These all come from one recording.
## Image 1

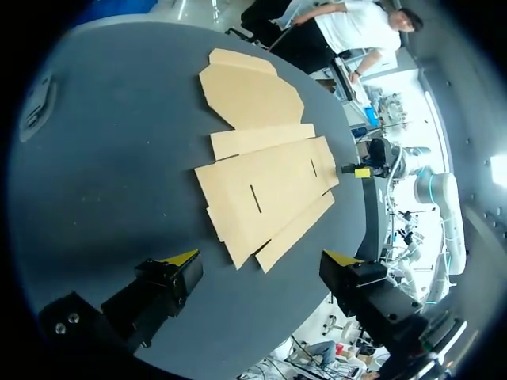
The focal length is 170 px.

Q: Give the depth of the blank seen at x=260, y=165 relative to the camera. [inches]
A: 10.4 inches
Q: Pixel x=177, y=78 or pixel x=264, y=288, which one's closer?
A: Pixel x=177, y=78
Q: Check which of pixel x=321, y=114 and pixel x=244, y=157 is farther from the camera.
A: Pixel x=321, y=114
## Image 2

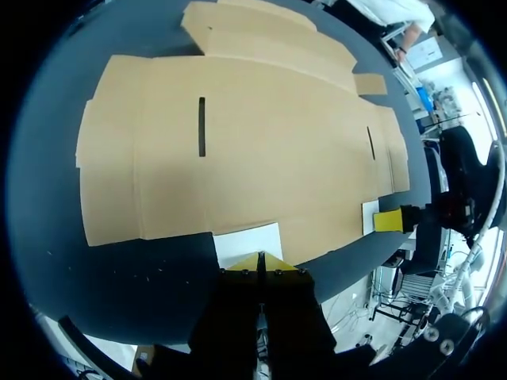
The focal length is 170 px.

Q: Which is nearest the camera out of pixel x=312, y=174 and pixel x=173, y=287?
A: Pixel x=173, y=287
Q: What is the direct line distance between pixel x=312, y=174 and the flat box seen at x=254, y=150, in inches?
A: 2.0 inches
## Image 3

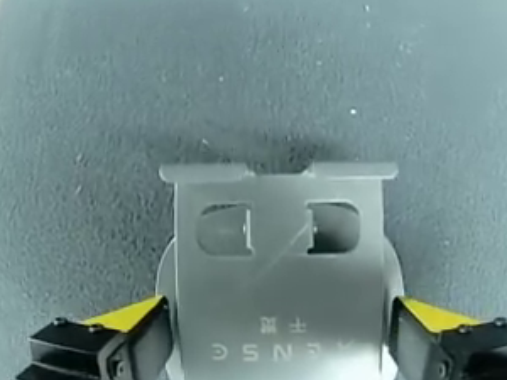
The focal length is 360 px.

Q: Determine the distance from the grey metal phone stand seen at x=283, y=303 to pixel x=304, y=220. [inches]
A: 1.0 inches
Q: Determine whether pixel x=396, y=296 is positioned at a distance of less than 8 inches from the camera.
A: Yes
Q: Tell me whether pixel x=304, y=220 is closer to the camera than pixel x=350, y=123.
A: Yes
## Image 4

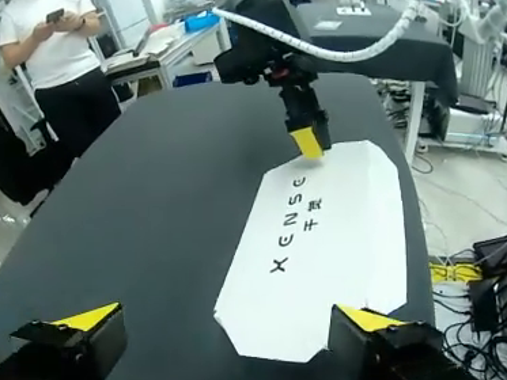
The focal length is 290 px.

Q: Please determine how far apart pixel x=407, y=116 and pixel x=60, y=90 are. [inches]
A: 79.4 inches
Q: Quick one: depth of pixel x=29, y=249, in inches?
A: 16.2 inches
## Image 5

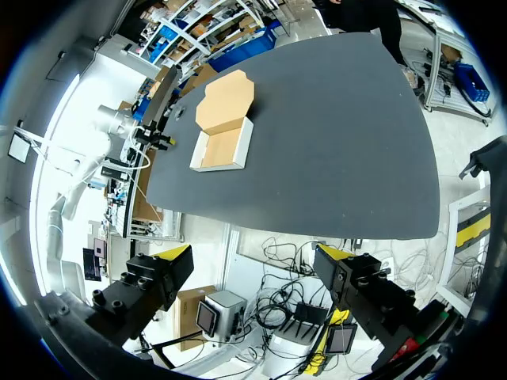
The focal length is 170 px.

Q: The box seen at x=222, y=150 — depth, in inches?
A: 19.9 inches
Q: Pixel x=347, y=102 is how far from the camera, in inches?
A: 12.2 inches
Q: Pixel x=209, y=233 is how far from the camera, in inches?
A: 59.8 inches
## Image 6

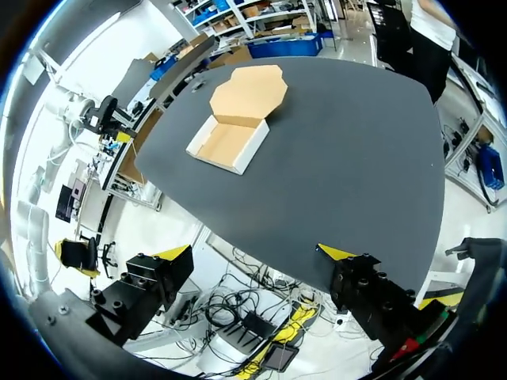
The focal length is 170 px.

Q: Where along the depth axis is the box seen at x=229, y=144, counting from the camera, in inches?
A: 17.5 inches
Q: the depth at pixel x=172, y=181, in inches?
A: 19.4 inches
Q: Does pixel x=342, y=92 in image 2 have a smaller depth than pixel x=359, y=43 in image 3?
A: No
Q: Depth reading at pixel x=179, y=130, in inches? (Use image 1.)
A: 7.1 inches
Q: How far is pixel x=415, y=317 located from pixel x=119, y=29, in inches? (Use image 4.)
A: 157.3 inches
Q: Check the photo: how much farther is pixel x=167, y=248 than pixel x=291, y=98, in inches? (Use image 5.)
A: 59.2 inches
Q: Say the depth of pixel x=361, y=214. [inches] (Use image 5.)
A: 10.1 inches
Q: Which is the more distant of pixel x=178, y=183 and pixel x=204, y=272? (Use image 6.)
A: Pixel x=204, y=272
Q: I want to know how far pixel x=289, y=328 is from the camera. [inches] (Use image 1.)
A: 11.1 inches
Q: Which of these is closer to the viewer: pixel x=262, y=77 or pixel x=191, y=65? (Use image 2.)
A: Pixel x=191, y=65
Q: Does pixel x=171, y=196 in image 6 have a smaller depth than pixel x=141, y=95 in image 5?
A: Yes
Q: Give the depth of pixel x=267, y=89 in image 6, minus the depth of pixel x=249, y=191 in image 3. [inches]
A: 11.0 inches
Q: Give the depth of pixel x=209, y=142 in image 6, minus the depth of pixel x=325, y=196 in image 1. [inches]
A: 3.3 inches
